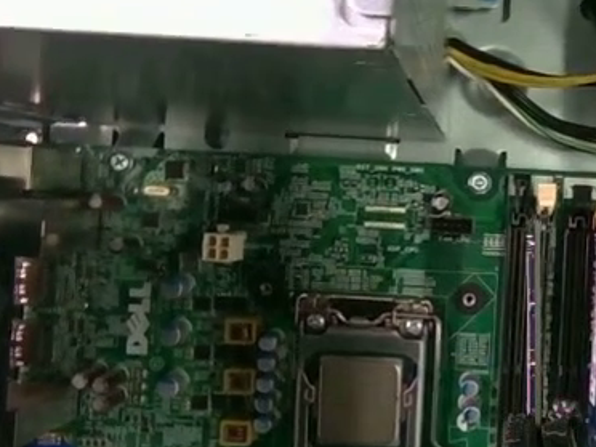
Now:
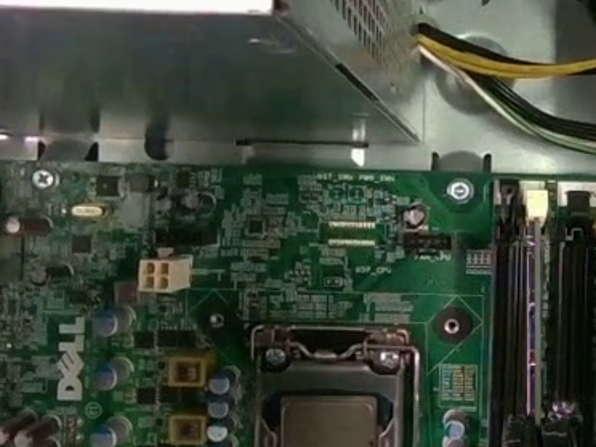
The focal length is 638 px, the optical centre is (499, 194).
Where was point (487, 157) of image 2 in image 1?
[503, 154]
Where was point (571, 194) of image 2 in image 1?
[575, 188]
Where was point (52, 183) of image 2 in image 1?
[126, 166]
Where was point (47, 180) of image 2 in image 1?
[123, 163]
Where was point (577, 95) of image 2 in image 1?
[583, 102]
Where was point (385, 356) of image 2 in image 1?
[410, 324]
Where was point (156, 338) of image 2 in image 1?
[212, 302]
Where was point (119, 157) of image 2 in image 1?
[182, 145]
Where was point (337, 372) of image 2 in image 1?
[369, 336]
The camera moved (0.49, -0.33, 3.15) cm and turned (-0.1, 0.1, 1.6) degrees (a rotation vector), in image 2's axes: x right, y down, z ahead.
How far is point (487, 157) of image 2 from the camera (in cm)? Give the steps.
Match in image 1: (503, 154)
Lens distortion: small
Without the rotation = (503, 154) rotated by (0.1, -0.1, -1.6) degrees = (501, 153)
Shift in x = 501 - 487 = 14 px
Pixels from centre = 501 - 499 = 2 px
Depth = (focal length * move right - pixels from centre * move ahead) / shift = (638 * 0.49 - 2 * 3.15) / 14 = (312.62 - 6.3) / 14 = 306.32 / 14 = 21.9 cm
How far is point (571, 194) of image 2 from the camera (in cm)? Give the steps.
Match in image 1: (575, 188)
Lens distortion: small
Without the rotation = (575, 188) rotated by (0.1, -0.1, -1.6) degrees = (574, 185)
Shift in y = 185 - 194 = -9 px, too small to triangulate
Estimated depth ≈ 20.2 cm
